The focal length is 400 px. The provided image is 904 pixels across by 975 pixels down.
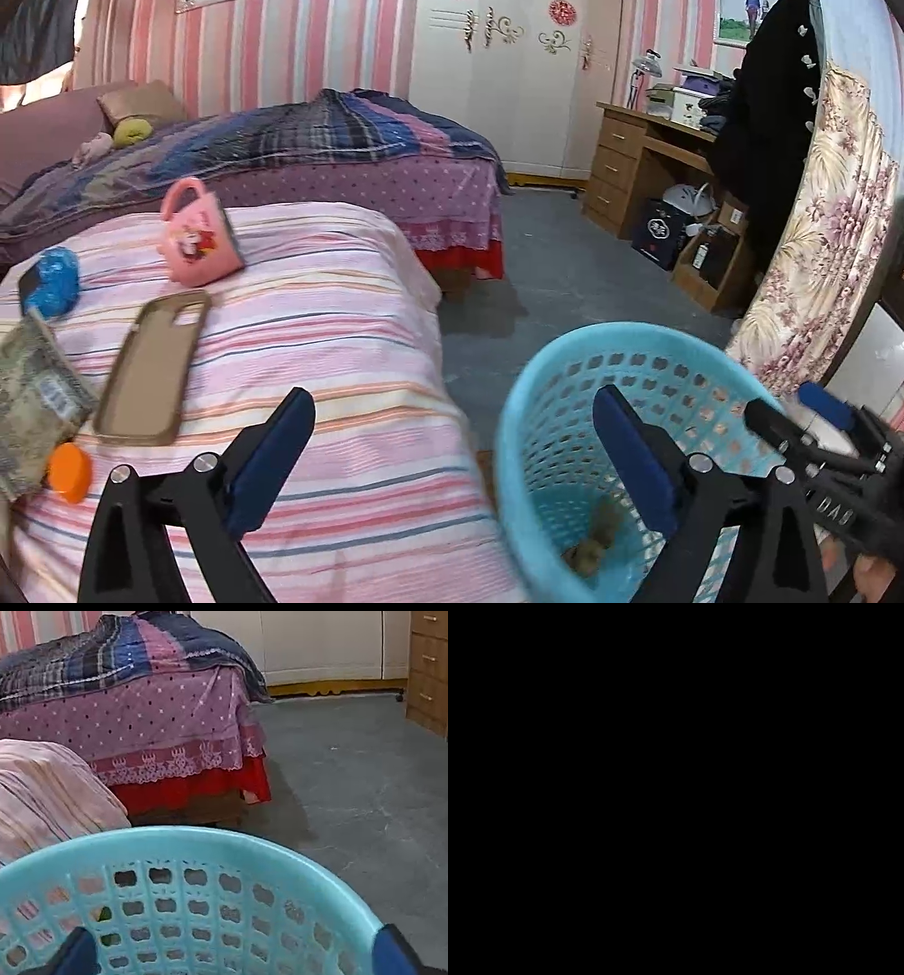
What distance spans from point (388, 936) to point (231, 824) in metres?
1.015

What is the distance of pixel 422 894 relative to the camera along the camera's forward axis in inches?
32.62

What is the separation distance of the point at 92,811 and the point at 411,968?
0.487 meters

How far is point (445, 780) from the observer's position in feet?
4.267

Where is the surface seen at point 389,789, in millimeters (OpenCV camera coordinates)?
(564, -18, 1278)

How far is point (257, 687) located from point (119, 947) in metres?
0.798

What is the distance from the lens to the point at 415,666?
1.764 m

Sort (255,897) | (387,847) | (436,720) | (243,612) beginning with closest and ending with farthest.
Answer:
(255,897)
(387,847)
(436,720)
(243,612)

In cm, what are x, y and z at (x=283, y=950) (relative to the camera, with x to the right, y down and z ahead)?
(3.5, 9.4, 22.3)

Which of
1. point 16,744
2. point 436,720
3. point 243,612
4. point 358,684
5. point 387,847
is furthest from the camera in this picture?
point 358,684

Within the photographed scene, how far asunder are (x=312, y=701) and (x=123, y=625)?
1.174 m

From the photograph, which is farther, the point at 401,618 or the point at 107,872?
the point at 401,618

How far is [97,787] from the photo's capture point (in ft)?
1.776

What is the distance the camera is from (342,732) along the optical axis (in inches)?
70.22

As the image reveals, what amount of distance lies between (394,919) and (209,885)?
0.692 m

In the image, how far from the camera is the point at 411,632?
1729 millimetres

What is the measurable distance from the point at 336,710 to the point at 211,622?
0.853m

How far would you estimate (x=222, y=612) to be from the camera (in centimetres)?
207.9

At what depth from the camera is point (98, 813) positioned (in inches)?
20.63

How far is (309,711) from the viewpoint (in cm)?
210.2

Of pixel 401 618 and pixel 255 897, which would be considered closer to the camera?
pixel 255 897

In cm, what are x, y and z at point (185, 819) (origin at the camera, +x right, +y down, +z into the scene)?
(-10.3, 7.2, 106.8)
